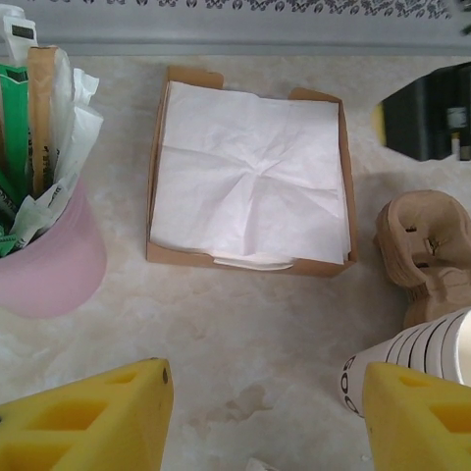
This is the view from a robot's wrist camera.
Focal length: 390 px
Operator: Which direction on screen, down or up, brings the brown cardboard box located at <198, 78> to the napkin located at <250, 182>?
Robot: down
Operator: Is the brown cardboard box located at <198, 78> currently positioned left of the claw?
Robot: yes
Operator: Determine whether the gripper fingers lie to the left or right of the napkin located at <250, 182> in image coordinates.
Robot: right
